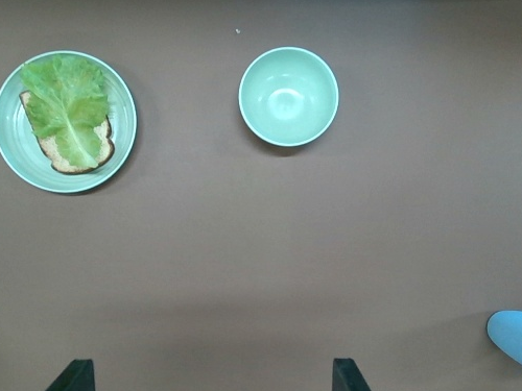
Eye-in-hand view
<question>Taking the green plate at [22, 153] as the fixed target, in which direction, right or left, must the green bowl at [289, 90] travel within the frame?</question>
<answer>Left.</answer>
<question>To get to the green plate at [22, 153], does the green bowl at [289, 90] need to travel up or down in the frame?</question>
<answer>Down.</answer>
<question>is the green bowl at [289, 90] more than 70 millimetres across
Yes or no?</question>
<answer>Yes.</answer>
